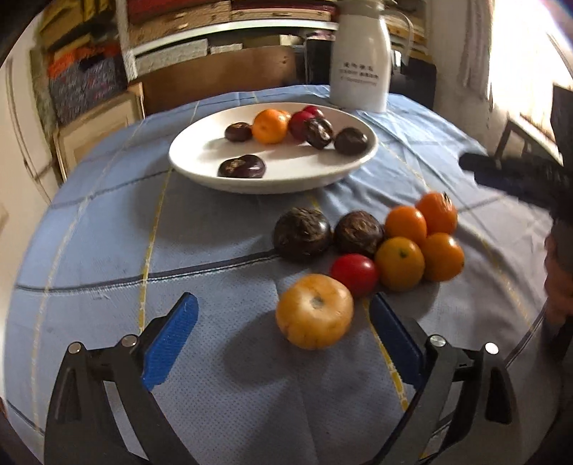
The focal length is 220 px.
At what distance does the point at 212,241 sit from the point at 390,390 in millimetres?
171

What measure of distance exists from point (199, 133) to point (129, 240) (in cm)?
18.4

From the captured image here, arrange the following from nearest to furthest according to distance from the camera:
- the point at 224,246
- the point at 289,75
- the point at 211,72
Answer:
the point at 224,246, the point at 211,72, the point at 289,75

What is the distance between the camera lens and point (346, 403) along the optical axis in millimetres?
93

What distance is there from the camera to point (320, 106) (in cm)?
32.1

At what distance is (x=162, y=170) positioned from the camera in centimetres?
26.3

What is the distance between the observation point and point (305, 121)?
0.804ft

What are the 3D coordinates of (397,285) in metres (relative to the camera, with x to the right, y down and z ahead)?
(0.071, 0.034, 0.127)

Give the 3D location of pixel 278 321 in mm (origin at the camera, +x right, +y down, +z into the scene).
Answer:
(-4, 47, 109)

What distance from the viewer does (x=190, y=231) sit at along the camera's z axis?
186 millimetres

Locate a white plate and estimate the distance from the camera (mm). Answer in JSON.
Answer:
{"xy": [200, 157], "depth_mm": 257}

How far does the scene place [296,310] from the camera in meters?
0.105

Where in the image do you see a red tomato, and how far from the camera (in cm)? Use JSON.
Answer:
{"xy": [355, 274], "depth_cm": 12.8}

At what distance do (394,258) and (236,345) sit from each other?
111mm

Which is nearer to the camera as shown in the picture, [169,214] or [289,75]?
[169,214]

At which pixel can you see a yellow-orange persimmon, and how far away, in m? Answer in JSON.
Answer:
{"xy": [314, 315], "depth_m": 0.103}

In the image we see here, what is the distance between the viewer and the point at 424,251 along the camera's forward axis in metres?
0.135

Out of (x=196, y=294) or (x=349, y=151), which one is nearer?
(x=196, y=294)

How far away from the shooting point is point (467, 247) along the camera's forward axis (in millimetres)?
164

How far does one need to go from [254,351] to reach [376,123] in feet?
1.371
